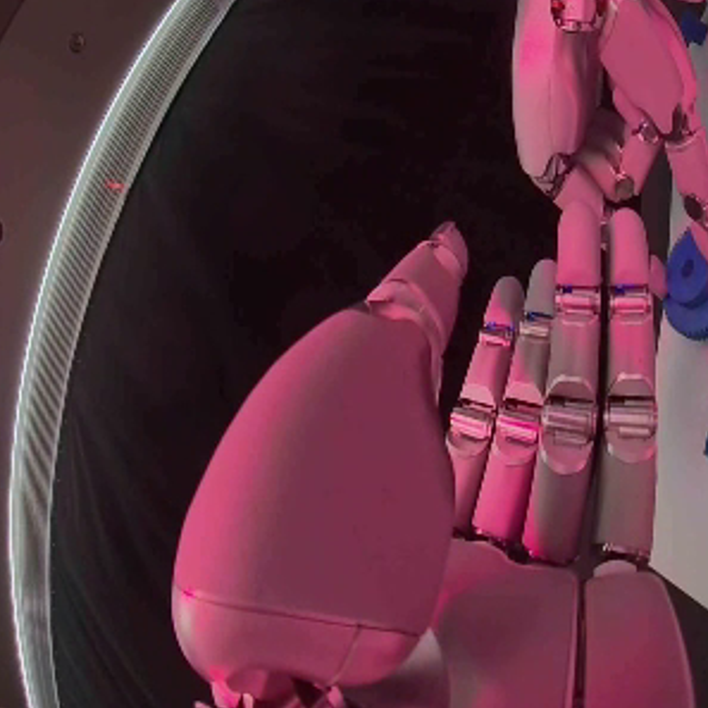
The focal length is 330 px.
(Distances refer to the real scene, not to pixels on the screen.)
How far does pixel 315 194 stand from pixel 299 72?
1.242ft

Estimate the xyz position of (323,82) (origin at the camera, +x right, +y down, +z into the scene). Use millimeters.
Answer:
(-101, -580, 769)

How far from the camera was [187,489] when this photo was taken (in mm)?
709

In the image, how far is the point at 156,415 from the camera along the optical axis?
78.1 cm

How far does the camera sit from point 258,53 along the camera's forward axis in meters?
0.90

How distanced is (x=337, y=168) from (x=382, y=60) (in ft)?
0.94

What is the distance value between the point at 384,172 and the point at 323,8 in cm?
64.6

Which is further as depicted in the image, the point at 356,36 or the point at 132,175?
the point at 132,175

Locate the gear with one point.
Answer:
(704, 284)

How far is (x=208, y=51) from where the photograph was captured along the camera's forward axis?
103.7 cm

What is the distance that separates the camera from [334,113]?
0.73 metres

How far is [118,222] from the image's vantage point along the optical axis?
1.02 metres

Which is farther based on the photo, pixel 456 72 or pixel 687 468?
pixel 456 72

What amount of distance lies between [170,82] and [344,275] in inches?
42.50

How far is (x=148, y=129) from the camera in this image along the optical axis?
3.350 feet

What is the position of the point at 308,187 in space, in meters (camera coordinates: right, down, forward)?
(-0.110, -0.305, 0.719)

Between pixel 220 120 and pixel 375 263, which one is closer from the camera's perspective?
pixel 375 263

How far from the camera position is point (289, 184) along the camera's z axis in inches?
29.15
